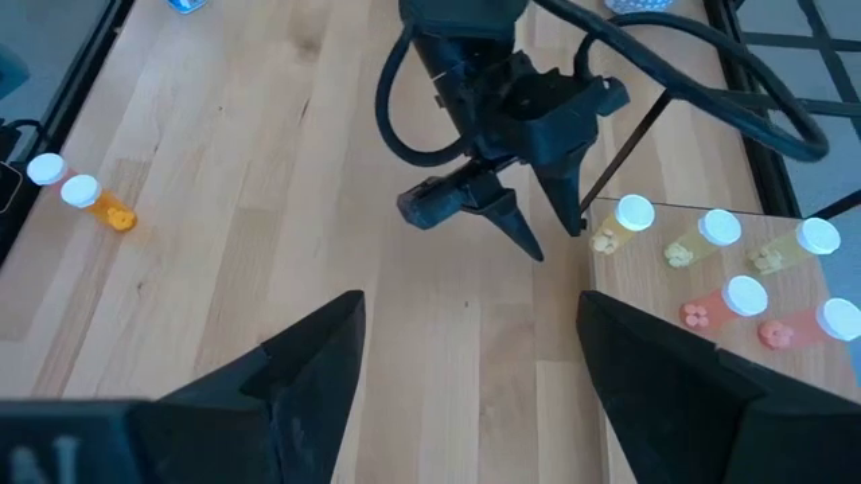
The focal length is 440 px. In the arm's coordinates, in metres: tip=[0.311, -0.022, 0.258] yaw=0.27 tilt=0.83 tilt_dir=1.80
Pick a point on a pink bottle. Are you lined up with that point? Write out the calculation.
Pink bottle: pixel (826, 321)
Spot straight below the gripper: (424, 416)
Error right in the picture ≈ 0.264 m
Error up in the picture ≈ 0.051 m
Picture right, in the arm's axes = (cos(yaw), sin(yaw)) = (cos(0.27), sin(0.27)) = (0.964, 0.267)
Picture up, in the arm's axes = (-sin(yaw), cos(yaw)) = (-0.267, 0.964)
Move = error right × picture right + error up × picture up = 0.264 × (0.964, 0.267) + 0.051 × (-0.267, 0.964) = (0.241, 0.120) m
New position = tip + move = (0.311, -0.022) + (0.241, 0.120) = (0.552, 0.098) m
Distance to move = √(0.241² + 0.120²) = 0.269 m
Lined up (within 0.02 m)? 0.269 ≥ 0.02, so no
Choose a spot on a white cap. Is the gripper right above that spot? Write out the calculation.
White cap: pixel (635, 210)
Spot straight below the gripper: (424, 416)
Error right in the picture ≈ 0.148 m
Error up in the picture ≈ 0.131 m
Picture right, in the arm's axes = (cos(yaw), sin(yaw)) = (cos(0.27), sin(0.27)) = (0.964, 0.267)
Picture up, in the arm's axes = (-sin(yaw), cos(yaw)) = (-0.267, 0.964)
Move = error right × picture right + error up × picture up = 0.148 × (0.964, 0.267) + 0.131 × (-0.267, 0.964) = (0.108, 0.166) m
New position = tip + move = (0.311, -0.022) + (0.108, 0.166) = (0.419, 0.144) m
Distance to move = √(0.108² + 0.166²) = 0.198 m
Lined up (within 0.02 m)? 0.198 ≥ 0.02, so no
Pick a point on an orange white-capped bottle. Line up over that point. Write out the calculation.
Orange white-capped bottle: pixel (82, 194)
Spot straight below the gripper: (424, 416)
Error right in the picture ≈ -0.278 m
Error up in the picture ≈ 0.156 m
Picture right, in the arm's axes = (cos(yaw), sin(yaw)) = (cos(0.27), sin(0.27)) = (0.964, 0.267)
Picture up, in the arm's axes = (-sin(yaw), cos(yaw)) = (-0.267, 0.964)
Move = error right × picture right + error up × picture up = -0.278 × (0.964, 0.267) + 0.156 × (-0.267, 0.964) = (-0.310, 0.076) m
New position = tip + move = (0.311, -0.022) + (-0.310, 0.076) = (0.001, 0.054) m
Distance to move = √((-0.310)² + 0.076²) = 0.319 m
Lined up already (within 0.02 m)? 0.319 ≥ 0.02, so no
